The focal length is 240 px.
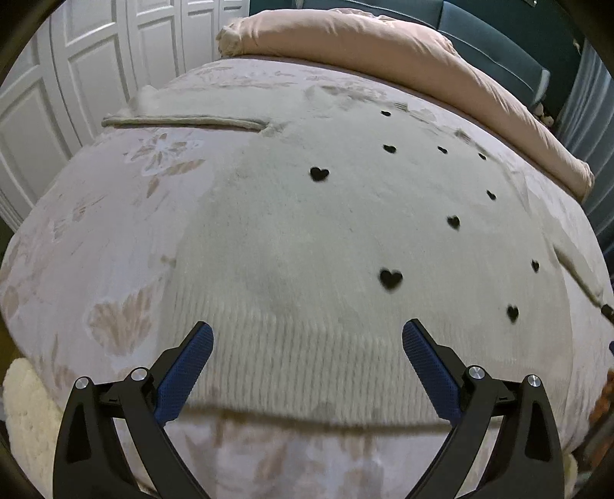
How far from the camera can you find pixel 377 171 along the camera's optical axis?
0.857 feet

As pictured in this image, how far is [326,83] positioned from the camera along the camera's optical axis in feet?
1.37

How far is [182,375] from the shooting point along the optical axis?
0.07 m

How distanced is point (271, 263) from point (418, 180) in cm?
21.3

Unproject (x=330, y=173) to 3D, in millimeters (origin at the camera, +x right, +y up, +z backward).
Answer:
(24, 89, -245)

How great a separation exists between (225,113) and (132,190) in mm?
188

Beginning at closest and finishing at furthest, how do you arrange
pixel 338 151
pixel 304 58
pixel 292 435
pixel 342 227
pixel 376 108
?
pixel 292 435
pixel 342 227
pixel 338 151
pixel 376 108
pixel 304 58

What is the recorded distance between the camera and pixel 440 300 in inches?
7.13

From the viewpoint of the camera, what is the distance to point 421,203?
242mm

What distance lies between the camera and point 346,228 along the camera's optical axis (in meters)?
0.21

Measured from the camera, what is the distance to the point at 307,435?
11.8 centimetres

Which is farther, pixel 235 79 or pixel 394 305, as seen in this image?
pixel 235 79

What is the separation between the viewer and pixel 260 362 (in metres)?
0.14

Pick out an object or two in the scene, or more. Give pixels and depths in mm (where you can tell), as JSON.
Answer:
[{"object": "rolled pink duvet", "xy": [403, 65], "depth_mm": 483}, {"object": "pale pink floral bedspread", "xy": [115, 238], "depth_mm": 169}, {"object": "cream knit sweater", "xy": [307, 230], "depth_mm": 200}, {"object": "fluffy cream rug", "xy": [23, 414]}]

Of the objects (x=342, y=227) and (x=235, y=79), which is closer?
(x=342, y=227)

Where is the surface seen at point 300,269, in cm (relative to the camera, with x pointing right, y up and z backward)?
(-0.6, -1.0, -18.0)

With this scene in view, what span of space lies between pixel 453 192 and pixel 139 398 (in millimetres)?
355

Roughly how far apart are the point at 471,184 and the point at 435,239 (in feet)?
0.55
